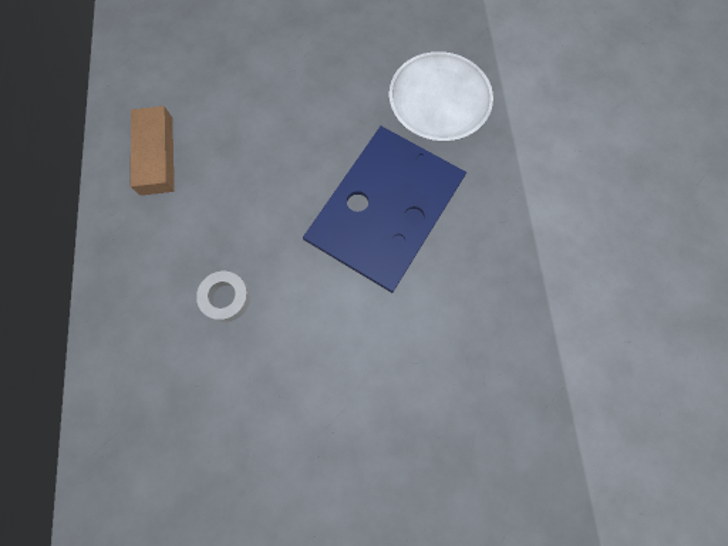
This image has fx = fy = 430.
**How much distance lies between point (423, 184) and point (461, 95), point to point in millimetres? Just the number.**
149

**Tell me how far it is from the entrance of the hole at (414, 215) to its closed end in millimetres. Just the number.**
7

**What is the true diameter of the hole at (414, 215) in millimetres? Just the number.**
26

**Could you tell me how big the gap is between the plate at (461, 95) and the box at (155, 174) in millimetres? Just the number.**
294

